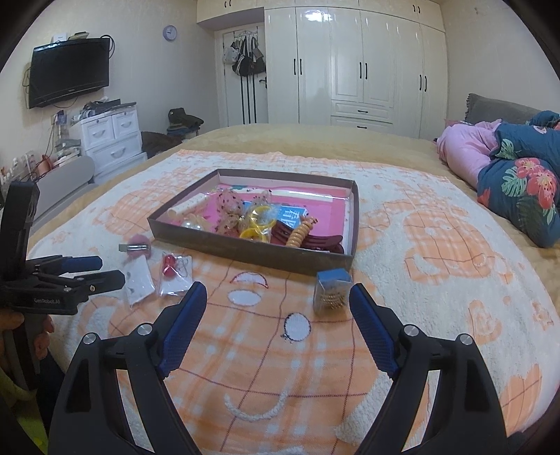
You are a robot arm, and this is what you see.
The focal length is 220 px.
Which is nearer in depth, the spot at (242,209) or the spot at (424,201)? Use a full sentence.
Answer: Of the spot at (242,209) and the spot at (424,201), the camera is closer to the spot at (242,209).
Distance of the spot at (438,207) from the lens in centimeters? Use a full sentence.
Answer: The camera depth at the spot at (438,207) is 36.8 cm.
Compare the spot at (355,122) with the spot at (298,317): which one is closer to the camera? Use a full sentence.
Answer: Of the spot at (298,317) and the spot at (355,122), the one nearer the lens is the spot at (298,317).
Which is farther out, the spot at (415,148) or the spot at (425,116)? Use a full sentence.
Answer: Of the pair the spot at (415,148) and the spot at (425,116), the one farther out is the spot at (425,116).
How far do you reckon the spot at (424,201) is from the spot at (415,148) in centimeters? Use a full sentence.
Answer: In the real scene, the spot at (424,201) and the spot at (415,148) are separated by 86.8 cm, point to point.
